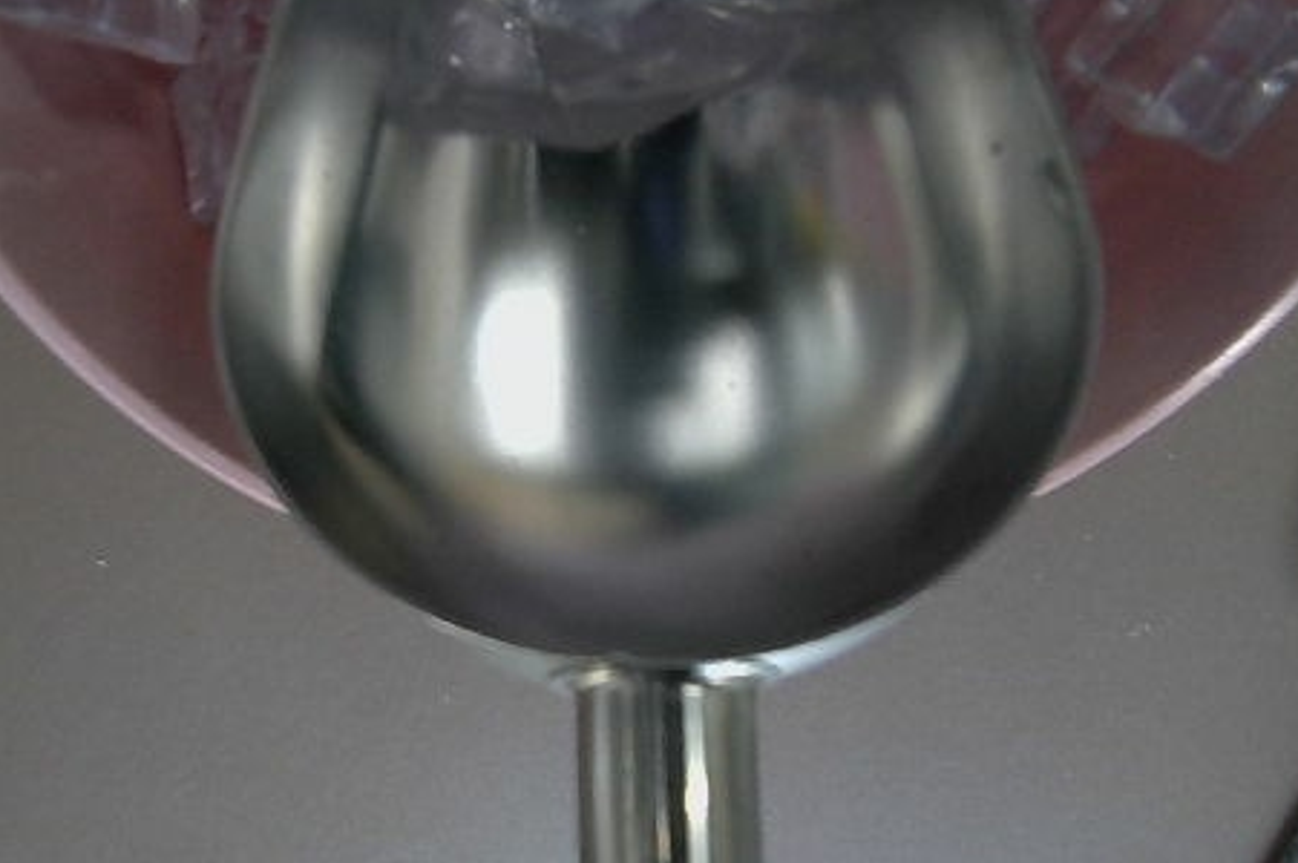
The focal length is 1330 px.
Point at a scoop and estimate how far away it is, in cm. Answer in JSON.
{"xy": [657, 404], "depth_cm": 15.3}
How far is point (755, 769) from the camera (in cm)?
12.1
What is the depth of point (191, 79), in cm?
19.8
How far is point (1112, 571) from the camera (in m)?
0.32
